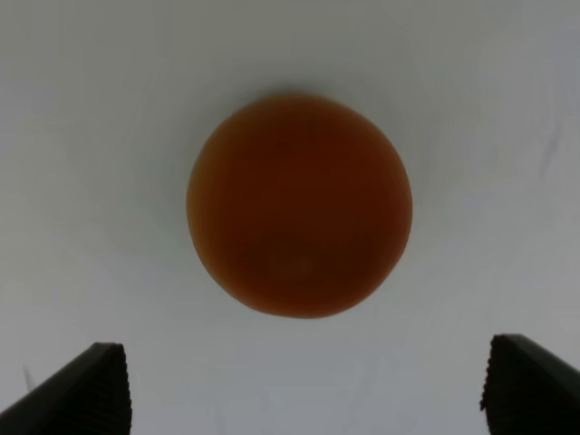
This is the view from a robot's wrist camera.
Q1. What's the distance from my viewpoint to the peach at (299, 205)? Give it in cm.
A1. roughly 14 cm

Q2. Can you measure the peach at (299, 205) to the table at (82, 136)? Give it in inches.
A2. roughly 3 in

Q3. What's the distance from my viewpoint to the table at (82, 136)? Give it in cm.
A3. roughly 17 cm

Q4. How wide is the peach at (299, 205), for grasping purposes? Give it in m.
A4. roughly 0.06 m

